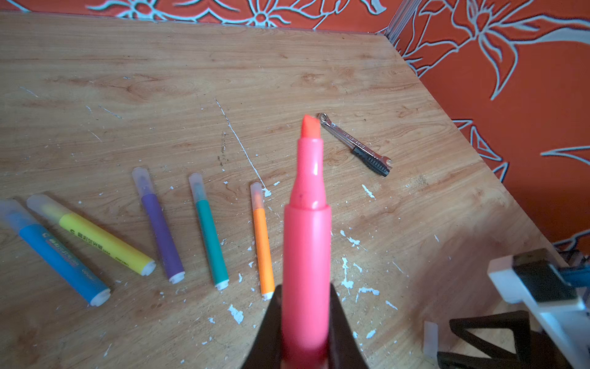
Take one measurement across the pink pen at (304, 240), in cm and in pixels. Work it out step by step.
Real size: about 1.5 cm
Opposite edges: (283, 240), (330, 242)
Size in pixels = sqrt((330 - 283)^2 + (242 - 240)^2) = 47 px
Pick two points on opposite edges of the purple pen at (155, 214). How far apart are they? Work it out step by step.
Real size: about 13.7 cm
Opposite edges: (139, 167), (178, 281)
Size in pixels = sqrt((178 - 139)^2 + (281 - 167)^2) = 120 px
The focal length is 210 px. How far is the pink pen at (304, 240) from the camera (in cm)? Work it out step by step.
Depth = focal length * real size / size in pixels = 210 * 1.5 / 47 = 6.7 cm
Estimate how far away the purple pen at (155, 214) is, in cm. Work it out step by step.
Depth = focal length * real size / size in pixels = 210 * 13.7 / 120 = 24.0 cm
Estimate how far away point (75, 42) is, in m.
0.311
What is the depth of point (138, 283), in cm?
21.0
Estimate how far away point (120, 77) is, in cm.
30.7
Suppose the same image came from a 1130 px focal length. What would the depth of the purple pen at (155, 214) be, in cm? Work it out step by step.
Depth = focal length * real size / size in pixels = 1130 * 13.7 / 120 = 129.0 cm
